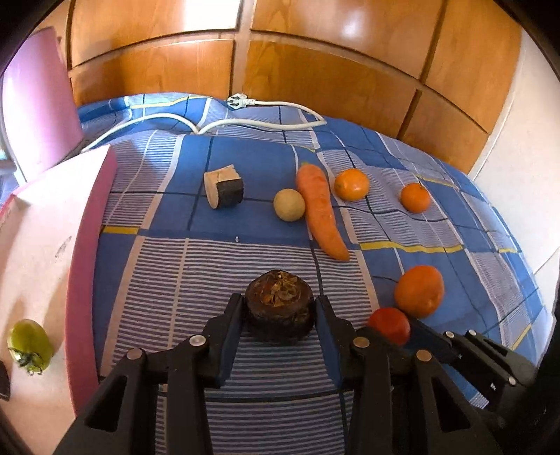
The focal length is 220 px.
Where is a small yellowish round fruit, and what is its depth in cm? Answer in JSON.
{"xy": [288, 201], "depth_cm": 16.7}
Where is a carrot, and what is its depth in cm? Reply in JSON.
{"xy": [312, 183], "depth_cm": 18.1}
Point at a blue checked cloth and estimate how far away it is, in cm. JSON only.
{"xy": [174, 258], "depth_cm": 13.4}
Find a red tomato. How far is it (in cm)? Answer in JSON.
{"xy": [389, 321], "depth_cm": 11.2}
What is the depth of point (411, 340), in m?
0.113
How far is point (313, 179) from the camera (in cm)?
18.3
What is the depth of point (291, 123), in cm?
29.6
